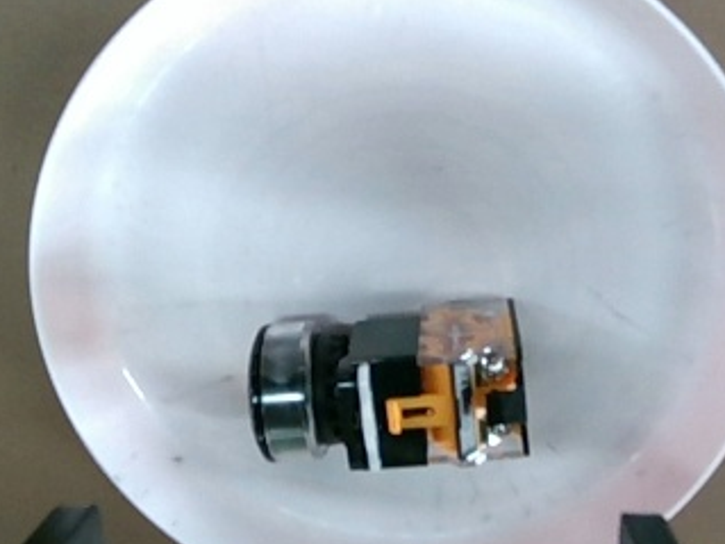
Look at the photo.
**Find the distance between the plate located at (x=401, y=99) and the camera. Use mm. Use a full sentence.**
Relative to the camera, the plate located at (x=401, y=99) sits at a depth of 217 millimeters.

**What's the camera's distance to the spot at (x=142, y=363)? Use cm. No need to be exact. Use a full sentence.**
The distance from the camera to the spot at (x=142, y=363) is 24 centimeters.

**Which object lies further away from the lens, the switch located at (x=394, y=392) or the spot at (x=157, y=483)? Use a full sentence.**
Out of the switch located at (x=394, y=392) and the spot at (x=157, y=483), the one further from the camera is the spot at (x=157, y=483).

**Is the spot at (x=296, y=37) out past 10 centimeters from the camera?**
yes

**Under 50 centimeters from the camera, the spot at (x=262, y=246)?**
yes

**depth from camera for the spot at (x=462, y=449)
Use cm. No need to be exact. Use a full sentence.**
The spot at (x=462, y=449) sits 21 centimeters from the camera.

